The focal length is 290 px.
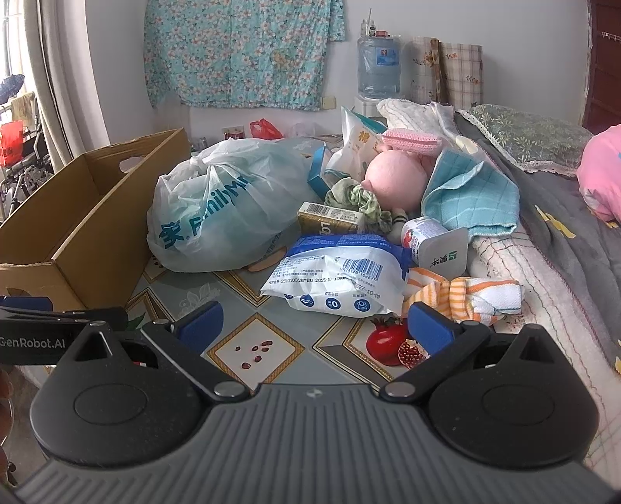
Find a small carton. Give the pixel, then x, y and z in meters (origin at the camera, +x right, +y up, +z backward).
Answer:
(330, 219), at (0.018, 0.018, -0.328)

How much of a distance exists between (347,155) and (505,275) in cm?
25.6

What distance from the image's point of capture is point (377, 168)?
1.204ft

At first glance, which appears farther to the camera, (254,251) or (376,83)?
(376,83)

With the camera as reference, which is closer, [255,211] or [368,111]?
[255,211]

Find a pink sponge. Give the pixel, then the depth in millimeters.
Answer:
(411, 138), 363 millimeters

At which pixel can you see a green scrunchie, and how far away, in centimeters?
(353, 198), 34.2 centimeters

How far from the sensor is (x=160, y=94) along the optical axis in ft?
5.598

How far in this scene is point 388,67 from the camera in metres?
1.443

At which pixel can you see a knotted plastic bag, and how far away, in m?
(229, 209), 0.318 m

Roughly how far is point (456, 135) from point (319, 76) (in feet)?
4.869

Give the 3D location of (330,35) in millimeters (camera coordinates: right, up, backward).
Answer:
(104, 1267, -1524)

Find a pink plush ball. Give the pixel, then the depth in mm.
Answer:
(396, 178), 359 mm

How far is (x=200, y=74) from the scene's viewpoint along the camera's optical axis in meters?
1.647

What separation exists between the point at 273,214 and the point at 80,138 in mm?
1732

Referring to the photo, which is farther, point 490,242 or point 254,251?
point 254,251

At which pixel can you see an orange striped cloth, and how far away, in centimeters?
(466, 295), 23.0 centimeters

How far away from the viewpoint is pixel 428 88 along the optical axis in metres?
1.560

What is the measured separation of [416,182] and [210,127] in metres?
1.893

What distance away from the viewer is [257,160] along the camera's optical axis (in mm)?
361

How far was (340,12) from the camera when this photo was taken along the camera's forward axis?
142.2cm

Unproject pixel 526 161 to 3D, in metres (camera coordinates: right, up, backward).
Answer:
(0.430, 0.152, -0.459)

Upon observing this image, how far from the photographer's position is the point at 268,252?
0.357m
